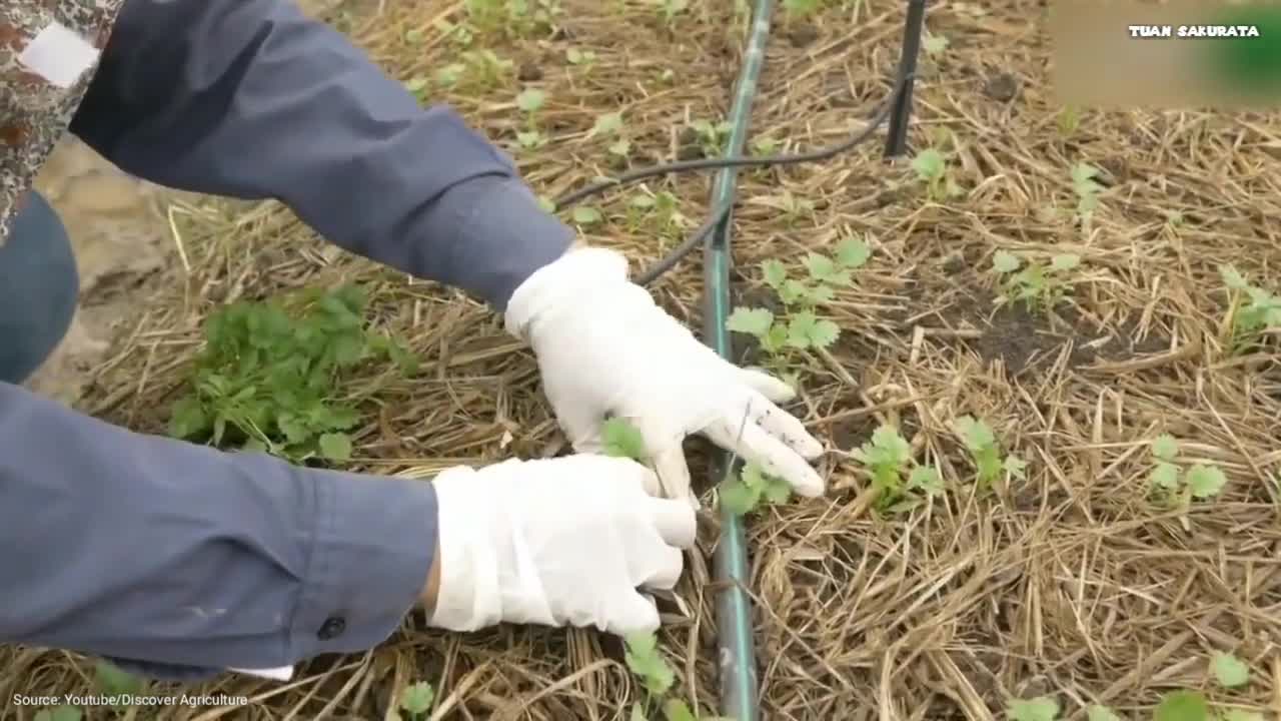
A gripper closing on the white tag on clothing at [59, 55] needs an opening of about 4.3 centimetres.
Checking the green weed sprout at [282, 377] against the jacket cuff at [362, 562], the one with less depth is the jacket cuff.
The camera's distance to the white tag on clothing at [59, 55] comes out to 95.5 centimetres.
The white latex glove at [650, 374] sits 102.1 centimetres from the camera.
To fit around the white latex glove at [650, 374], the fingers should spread 8.9 centimetres.
